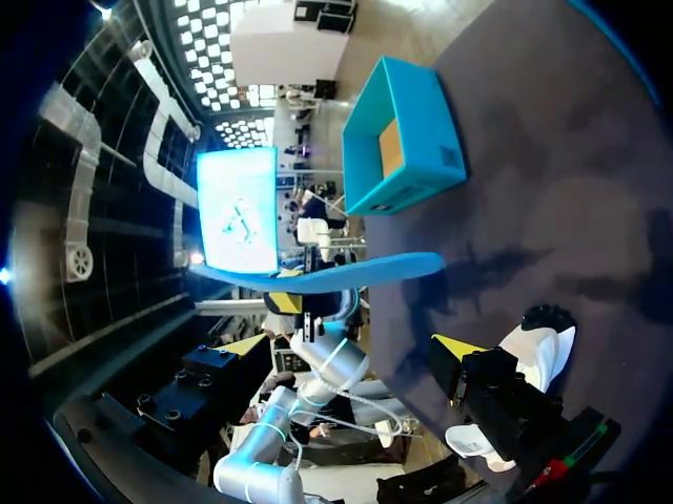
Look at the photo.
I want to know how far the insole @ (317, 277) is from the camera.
0.18 metres
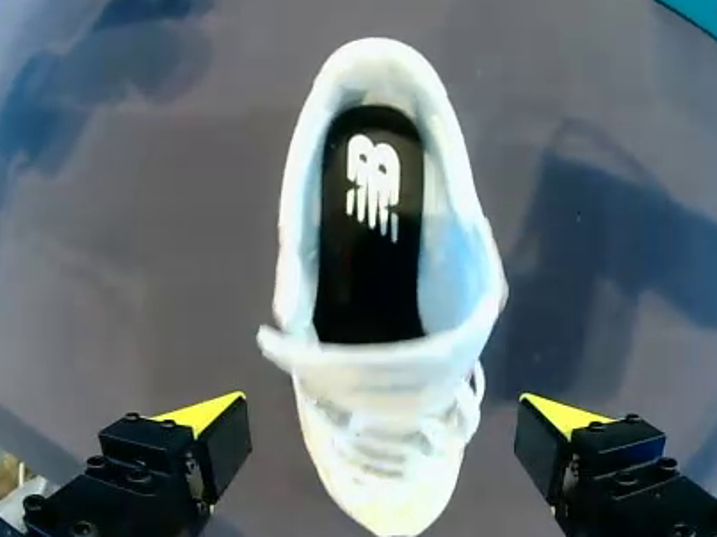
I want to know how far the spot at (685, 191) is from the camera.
0.23 metres
